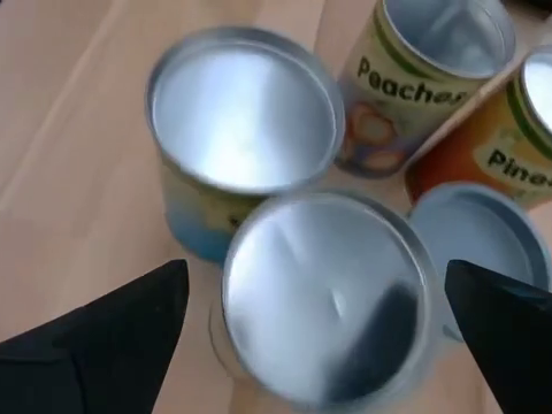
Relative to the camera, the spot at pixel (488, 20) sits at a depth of 6.8 inches.
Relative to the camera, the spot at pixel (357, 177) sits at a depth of 9.4 inches.
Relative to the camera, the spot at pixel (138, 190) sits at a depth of 8.2 inches.
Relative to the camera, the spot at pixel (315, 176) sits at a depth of 4.8 inches.
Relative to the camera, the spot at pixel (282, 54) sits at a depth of 5.6 inches.
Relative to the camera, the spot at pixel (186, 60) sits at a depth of 5.2 inches.
